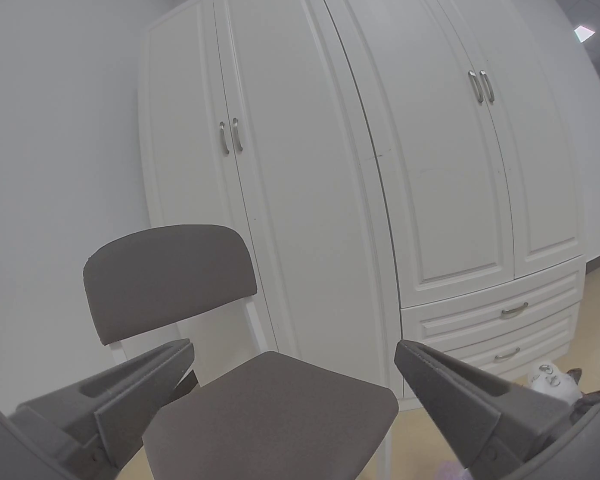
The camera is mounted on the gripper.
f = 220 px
Camera-to-spot at (359, 203) range (metres)?
0.599
How far is the spot at (101, 364) away from the spot at (400, 148) (metres)?
1.206
From where this photo was taken, how far away is the spot at (247, 375) (metres)?
0.457
What distance separates the spot at (101, 364) from the camera (metres)?
0.561
What's the z-distance of the spot at (216, 126) from the camera (metres)?
0.639
camera distance: the spot at (378, 72) less than the spot at (156, 143)? Write 1 for yes and 0 for no.
1
